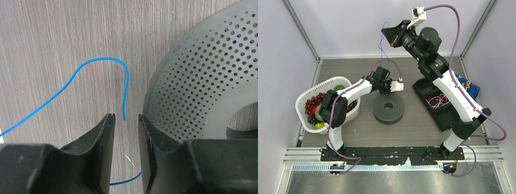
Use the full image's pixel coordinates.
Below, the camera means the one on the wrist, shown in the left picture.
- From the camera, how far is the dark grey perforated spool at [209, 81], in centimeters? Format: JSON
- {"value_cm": 12.3}
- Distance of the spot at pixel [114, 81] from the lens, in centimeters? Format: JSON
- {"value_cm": 22.7}
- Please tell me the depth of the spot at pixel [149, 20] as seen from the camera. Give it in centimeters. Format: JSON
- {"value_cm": 19.0}
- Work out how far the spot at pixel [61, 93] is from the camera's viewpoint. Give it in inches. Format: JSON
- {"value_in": 10.6}
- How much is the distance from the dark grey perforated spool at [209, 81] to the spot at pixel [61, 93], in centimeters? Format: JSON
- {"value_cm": 23.1}
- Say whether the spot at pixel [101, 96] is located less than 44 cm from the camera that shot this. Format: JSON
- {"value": true}
